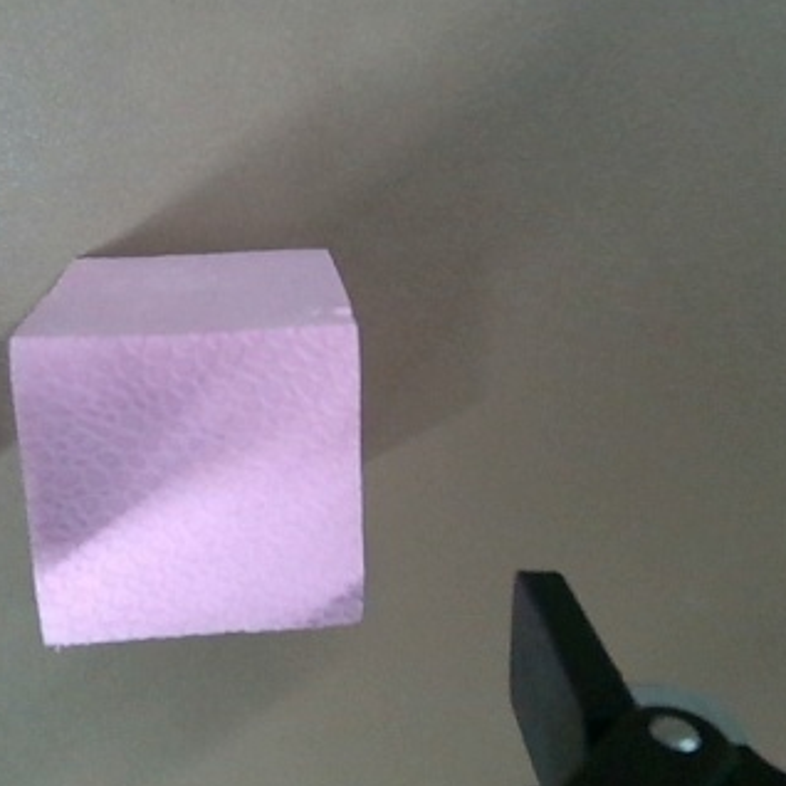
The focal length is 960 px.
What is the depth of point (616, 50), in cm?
22.1
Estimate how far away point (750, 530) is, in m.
0.253
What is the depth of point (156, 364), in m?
0.166
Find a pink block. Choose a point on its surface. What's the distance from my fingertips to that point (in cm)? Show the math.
Where the fingertips would meet: at (231, 620), depth ~ 16.4 cm
Pink block: at (196, 448), depth ~ 17.0 cm
Ahead = object depth - fingertip depth = 17.0 - 16.4 = 0.6 cm
Right of the fingertips ~ -0.7 cm
Down from the fingertips ~ -2.8 cm
Distance = sqrt(ahead**2 + right**2 + down**2) = sqrt(0.6**2 + (-0.7)**2 + (-2.8)**2) = 2.9 cm
